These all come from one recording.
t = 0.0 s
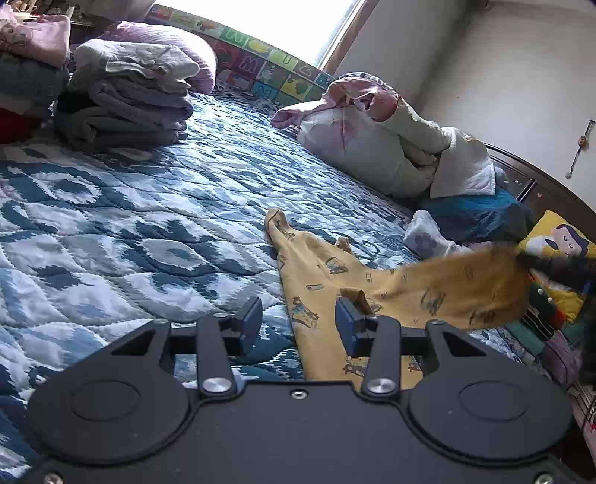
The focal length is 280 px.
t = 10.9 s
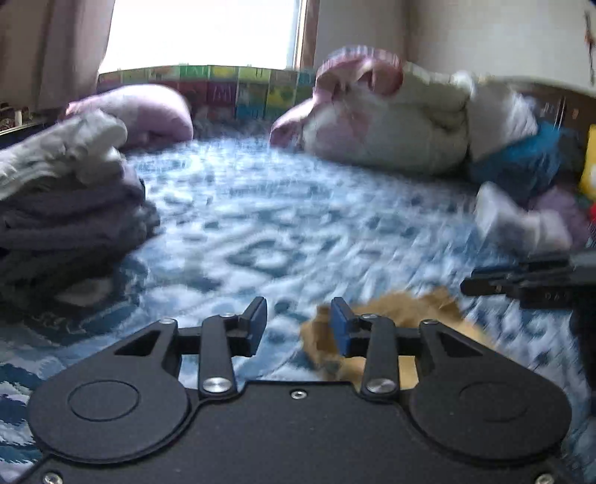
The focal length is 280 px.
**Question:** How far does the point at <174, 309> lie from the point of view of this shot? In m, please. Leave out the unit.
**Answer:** 0.216

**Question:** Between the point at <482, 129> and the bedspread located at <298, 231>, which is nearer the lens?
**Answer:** bedspread located at <298, 231>

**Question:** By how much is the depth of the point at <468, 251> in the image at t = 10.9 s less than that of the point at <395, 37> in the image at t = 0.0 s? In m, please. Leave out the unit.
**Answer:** 1.147

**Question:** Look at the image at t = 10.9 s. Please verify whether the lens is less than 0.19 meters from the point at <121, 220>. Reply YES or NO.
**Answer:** NO

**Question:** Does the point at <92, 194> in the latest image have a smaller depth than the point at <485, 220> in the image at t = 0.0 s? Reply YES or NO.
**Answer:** YES

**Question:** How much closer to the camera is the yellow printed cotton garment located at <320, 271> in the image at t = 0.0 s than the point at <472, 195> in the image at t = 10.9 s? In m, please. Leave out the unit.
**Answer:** 0.433

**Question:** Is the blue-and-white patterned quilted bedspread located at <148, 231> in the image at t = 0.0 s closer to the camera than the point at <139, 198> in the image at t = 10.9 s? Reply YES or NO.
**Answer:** YES

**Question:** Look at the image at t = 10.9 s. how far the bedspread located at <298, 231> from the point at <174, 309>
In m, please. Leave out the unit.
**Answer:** 0.209

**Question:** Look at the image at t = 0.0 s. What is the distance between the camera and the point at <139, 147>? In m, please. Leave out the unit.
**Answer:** 0.360

